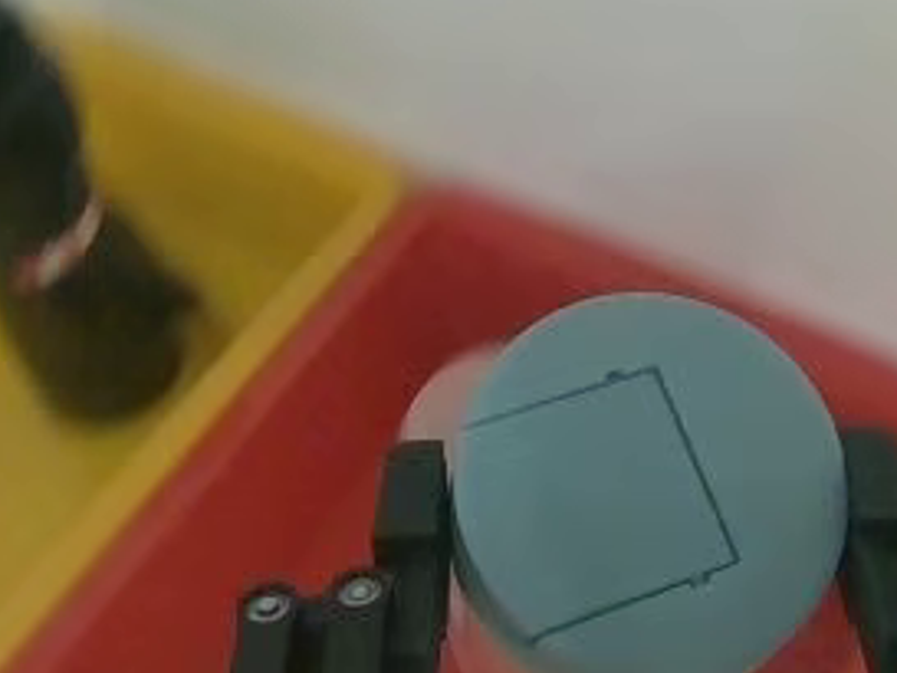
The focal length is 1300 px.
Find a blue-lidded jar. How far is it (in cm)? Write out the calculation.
Position in the image: (622, 520)
Edges: (456, 519), (845, 484)
Span in the image = √((845 - 456)² + (519 - 484)²) = 391 px
Physical span ≈ 5.0 cm
Depth = focal length × physical span / span in the image = 1300 × 5.0 / 391 = 16.6 cm
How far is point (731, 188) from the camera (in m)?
0.331
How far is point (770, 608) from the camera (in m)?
0.159
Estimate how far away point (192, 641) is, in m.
0.346
